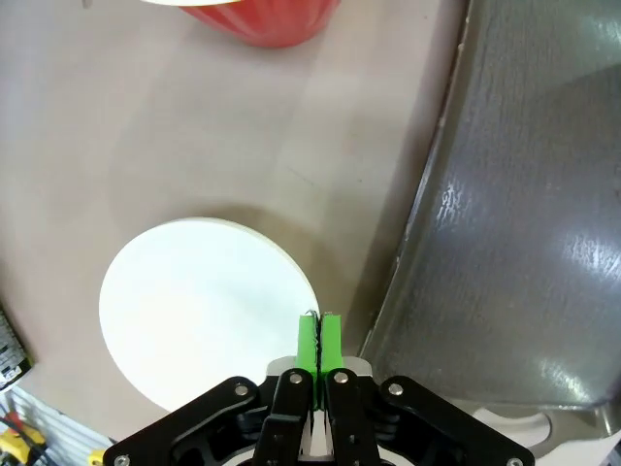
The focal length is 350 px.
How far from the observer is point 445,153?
17.3 centimetres

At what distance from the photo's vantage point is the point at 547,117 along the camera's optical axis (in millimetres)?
162

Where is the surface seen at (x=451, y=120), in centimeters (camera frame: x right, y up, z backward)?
(7.4, 6.3, -16.8)

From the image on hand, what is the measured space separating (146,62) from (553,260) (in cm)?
27.1

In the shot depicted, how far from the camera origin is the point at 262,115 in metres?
0.176

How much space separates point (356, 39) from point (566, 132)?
133 millimetres

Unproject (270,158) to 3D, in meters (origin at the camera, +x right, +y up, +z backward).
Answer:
(-0.022, 0.043, -0.181)

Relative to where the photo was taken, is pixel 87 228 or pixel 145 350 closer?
pixel 145 350

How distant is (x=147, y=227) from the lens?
0.639 ft

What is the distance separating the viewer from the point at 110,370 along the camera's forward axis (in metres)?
0.225

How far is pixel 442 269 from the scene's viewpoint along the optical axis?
0.616 feet

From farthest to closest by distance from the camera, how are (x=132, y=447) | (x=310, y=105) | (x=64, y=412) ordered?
(x=64, y=412)
(x=310, y=105)
(x=132, y=447)

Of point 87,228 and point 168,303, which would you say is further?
point 87,228

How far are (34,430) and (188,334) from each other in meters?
0.652

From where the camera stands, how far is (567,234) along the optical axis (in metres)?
0.177

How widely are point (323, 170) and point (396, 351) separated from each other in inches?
4.57

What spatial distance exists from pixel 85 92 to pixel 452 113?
0.218 m

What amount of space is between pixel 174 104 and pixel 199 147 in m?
0.029

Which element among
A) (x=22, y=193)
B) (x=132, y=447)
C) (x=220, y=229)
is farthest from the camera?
(x=22, y=193)

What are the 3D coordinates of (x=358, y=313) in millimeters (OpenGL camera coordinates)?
(27, -42, -200)

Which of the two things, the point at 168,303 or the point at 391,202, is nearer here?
the point at 168,303

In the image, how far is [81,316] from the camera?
0.706 ft

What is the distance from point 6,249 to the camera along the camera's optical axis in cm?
20.8
